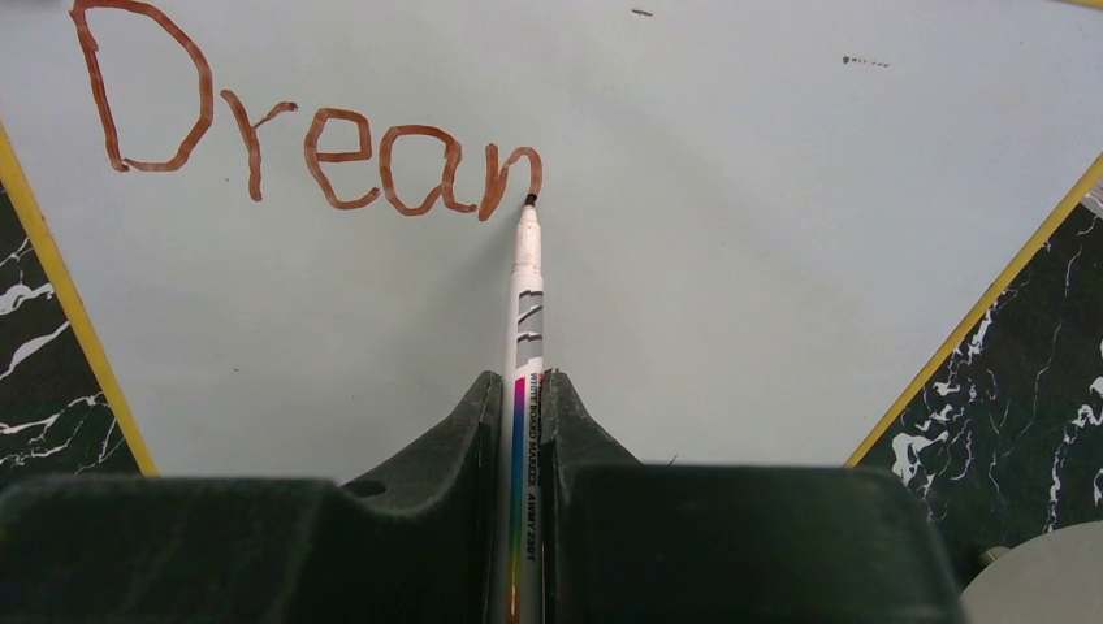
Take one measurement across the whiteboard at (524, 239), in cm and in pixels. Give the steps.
Real span ≈ 34.3 cm
Endpoints: (56, 239), (1025, 239)
Span in pixels = 1025 - 56 = 969 px
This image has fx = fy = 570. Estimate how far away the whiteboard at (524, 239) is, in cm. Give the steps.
Depth = focal length × real span / span in pixels = 570 × 34.3 / 969 = 20.2 cm
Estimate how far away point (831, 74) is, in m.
0.168
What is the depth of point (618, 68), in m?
0.161
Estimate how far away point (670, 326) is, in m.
0.227
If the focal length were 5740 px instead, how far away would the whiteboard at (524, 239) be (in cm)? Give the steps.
Depth = focal length × real span / span in pixels = 5740 × 34.3 / 969 = 203.2 cm
